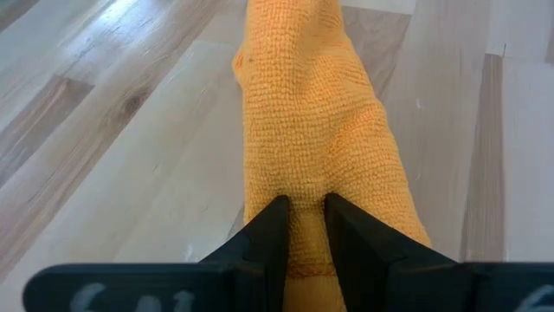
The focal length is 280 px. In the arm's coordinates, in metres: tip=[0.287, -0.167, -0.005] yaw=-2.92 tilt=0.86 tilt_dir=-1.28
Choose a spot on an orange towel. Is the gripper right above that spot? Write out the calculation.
Orange towel: pixel (312, 130)
Going straight down, the gripper lands at: (305, 207)
Gap right in the image ~ 0.004 m
Gap up in the image ~ 0.025 m
Image right, in the arm's axes = (cos(yaw), sin(yaw)) = (cos(-2.92), sin(-2.92)) = (-0.976, -0.220)
Image up, in the arm's axes = (-sin(yaw), cos(yaw)) = (0.220, -0.976)
Move = gap right * image right + gap up * image up = 0.004 * (-0.976, -0.220) + 0.025 * (0.220, -0.976) = (0.002, -0.025) m
New position = tip + move = (0.287, -0.167) + (0.002, -0.025) = (0.289, -0.192) m
Length of the move = sqrt(0.002**2 + (-0.025)**2) = 0.025 m
Lined up (within 0.02 m)? 0.025 >= 0.02, so no
